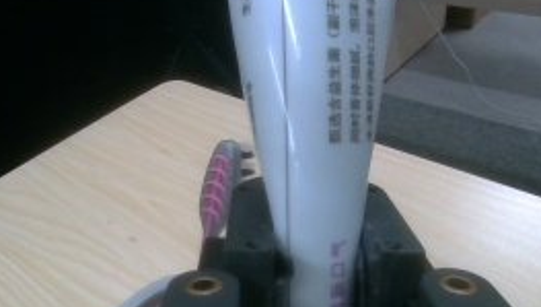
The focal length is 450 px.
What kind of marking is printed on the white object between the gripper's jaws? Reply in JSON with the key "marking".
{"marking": "Chinese text"}

I want to know how far the tube at (311, 143) is from the point at (371, 108). [centimetres]
1.3 centimetres

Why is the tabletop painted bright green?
The tabletop isn't green; it's a light wood colour.

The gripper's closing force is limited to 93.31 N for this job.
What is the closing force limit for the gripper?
93.31 N

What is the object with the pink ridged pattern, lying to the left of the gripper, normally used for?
Brushing teeth

what is distance of the tube at (311, 143) to the camera
[centimetres]
7.9 centimetres

How far into the scene is the point at (23, 21), counting from the camera (centimetres)?
69.6 centimetres

